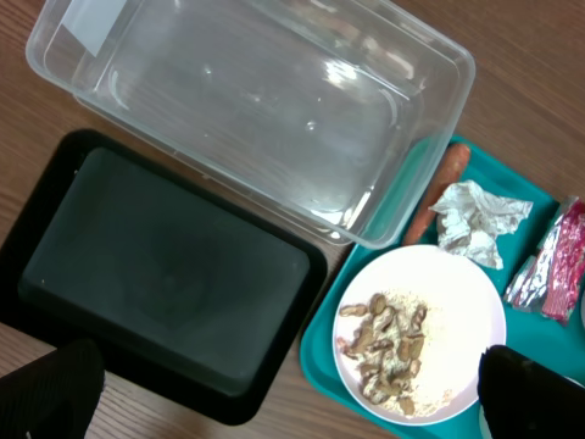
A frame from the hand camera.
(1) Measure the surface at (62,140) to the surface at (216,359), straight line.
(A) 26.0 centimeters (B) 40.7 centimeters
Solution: (A)
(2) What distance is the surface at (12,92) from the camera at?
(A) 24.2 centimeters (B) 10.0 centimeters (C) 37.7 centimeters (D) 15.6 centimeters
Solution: (C)
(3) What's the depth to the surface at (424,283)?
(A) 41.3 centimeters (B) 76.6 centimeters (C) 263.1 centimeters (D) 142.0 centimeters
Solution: (A)
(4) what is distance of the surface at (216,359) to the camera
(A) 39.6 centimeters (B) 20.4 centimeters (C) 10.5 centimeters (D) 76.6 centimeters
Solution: (A)
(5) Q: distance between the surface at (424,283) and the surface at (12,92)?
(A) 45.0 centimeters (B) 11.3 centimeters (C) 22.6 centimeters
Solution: (A)
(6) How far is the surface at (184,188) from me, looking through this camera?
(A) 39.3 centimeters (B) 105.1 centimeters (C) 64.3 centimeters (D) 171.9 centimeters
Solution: (A)
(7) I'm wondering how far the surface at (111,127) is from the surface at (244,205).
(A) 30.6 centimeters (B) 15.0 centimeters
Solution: (B)
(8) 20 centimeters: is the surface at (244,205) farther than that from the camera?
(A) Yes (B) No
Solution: (A)
